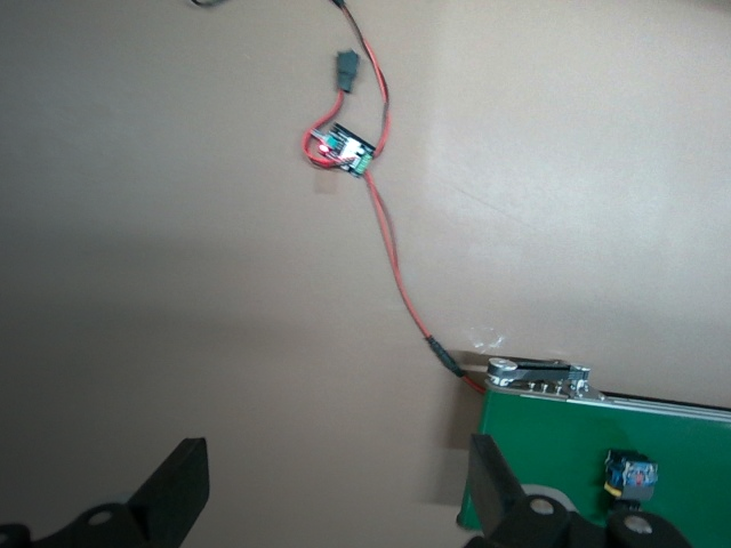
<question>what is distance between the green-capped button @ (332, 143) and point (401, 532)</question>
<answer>451 mm</answer>
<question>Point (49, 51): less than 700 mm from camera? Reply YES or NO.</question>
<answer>YES</answer>
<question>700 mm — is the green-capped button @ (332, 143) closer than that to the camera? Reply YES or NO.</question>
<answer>YES</answer>
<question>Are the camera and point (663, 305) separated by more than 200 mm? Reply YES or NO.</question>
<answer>YES</answer>
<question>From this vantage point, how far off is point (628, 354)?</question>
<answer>516 mm</answer>
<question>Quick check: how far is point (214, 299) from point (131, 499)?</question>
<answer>365 mm</answer>
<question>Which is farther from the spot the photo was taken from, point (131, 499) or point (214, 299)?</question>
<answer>point (214, 299)</answer>
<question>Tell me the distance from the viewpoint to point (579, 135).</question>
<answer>471 mm</answer>
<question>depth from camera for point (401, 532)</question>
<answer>523 mm</answer>
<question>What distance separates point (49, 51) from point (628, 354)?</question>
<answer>684 mm</answer>
